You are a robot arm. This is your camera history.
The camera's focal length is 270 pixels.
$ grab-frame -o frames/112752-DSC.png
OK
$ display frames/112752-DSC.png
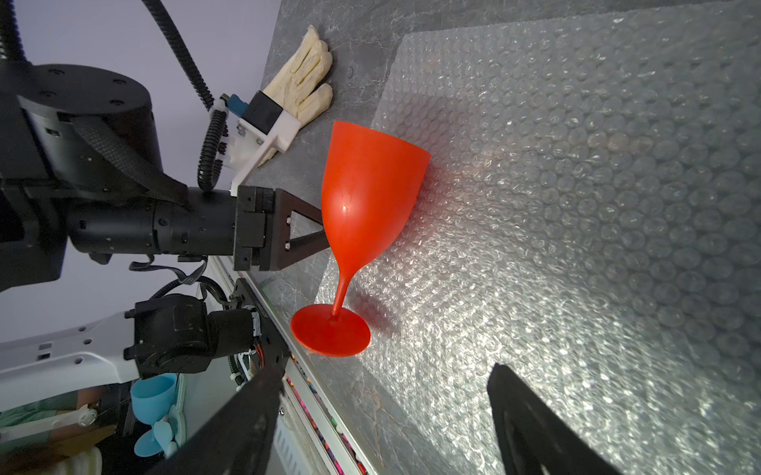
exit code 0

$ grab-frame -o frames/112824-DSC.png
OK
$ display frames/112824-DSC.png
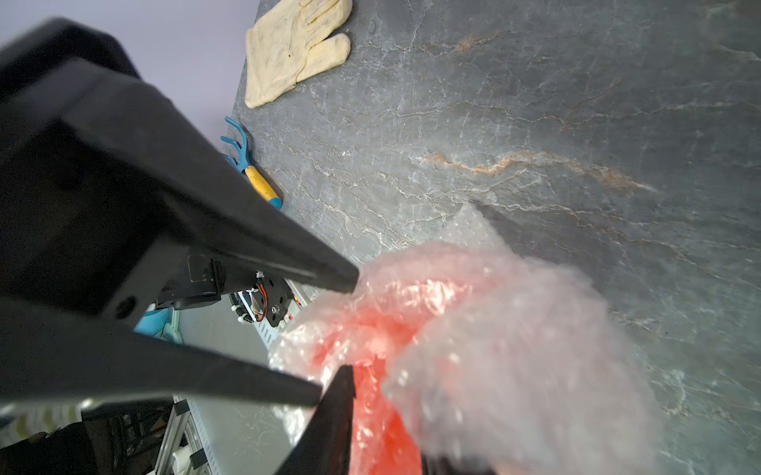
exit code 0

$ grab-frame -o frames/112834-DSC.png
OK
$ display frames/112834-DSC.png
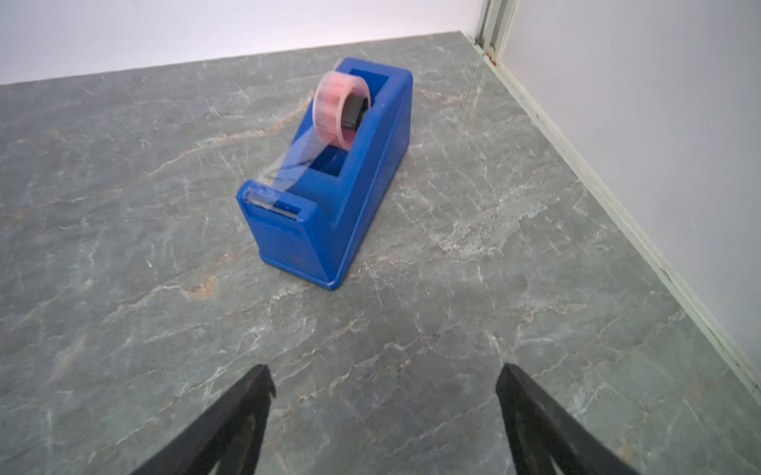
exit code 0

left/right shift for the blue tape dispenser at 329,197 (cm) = 3 left
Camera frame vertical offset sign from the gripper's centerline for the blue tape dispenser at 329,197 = up
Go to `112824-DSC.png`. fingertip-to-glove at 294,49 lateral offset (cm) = 13 left
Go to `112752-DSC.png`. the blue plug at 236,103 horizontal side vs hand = left
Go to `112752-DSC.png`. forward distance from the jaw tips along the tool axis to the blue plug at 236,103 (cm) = 19
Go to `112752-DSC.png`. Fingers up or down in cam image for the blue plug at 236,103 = up
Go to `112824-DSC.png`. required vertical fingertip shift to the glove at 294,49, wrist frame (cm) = 14 up
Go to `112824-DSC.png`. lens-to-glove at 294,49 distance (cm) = 38
